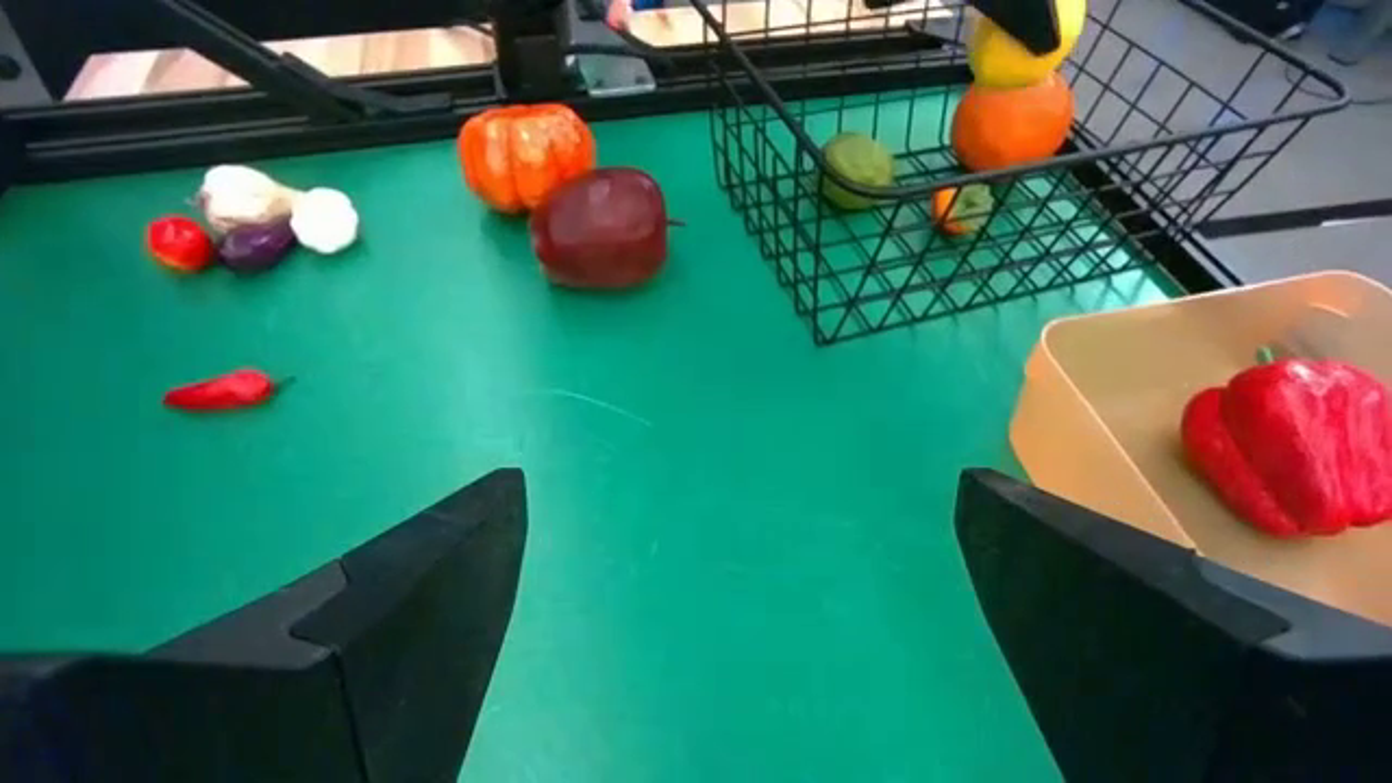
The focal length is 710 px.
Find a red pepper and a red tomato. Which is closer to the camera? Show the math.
Red pepper: pixel (1288, 431), depth ≈ 29.3 cm
Red tomato: pixel (177, 238), depth ≈ 40.2 cm
Depths: 29.3 < 40.2
Closer: red pepper
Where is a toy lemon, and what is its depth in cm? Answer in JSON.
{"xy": [1003, 64], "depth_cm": 38.3}
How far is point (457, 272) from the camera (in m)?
0.425
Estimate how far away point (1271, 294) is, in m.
0.338
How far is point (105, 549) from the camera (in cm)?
30.6
